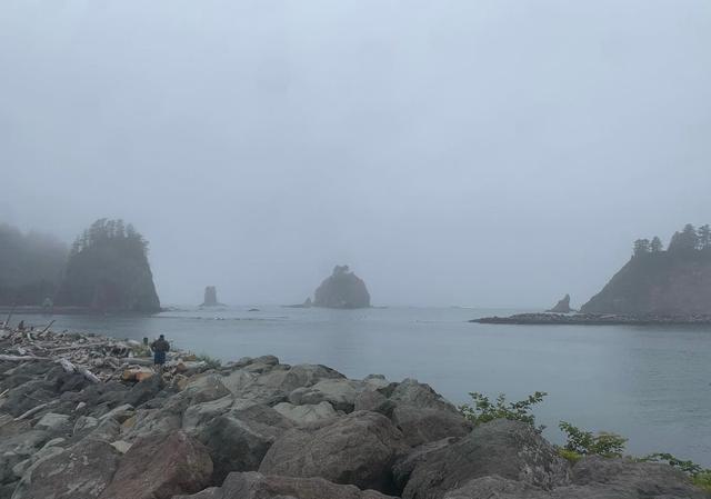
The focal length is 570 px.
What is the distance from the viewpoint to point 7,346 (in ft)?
92.5

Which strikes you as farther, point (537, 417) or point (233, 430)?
point (537, 417)

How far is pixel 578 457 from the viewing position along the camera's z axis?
8.24 meters

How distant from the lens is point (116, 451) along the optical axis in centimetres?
841

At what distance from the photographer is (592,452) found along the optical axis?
9.61 m

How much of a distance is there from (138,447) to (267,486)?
3479 millimetres

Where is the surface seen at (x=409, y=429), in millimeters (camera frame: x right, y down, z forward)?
(803, 2681, 8492)

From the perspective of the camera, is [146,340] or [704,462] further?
[146,340]

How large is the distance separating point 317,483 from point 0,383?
18803 millimetres

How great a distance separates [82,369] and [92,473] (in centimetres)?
1335

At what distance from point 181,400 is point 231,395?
3.30 feet

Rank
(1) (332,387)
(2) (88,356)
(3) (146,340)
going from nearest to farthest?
(1) (332,387) < (2) (88,356) < (3) (146,340)

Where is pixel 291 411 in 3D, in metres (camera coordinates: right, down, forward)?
(-1.14, 2.89, 10.14)

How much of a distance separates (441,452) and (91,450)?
510 cm

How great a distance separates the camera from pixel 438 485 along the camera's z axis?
247 inches

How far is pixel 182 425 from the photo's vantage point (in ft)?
35.0

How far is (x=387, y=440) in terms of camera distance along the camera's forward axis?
7.48 meters

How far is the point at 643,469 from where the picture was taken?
5.89 meters

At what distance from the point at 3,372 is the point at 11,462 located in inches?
563

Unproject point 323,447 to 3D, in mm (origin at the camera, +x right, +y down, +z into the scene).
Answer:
(-392, 2447, 7055)

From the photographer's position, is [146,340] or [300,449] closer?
[300,449]

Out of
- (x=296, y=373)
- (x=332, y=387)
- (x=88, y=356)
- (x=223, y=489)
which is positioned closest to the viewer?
(x=223, y=489)

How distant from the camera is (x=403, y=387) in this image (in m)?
12.3
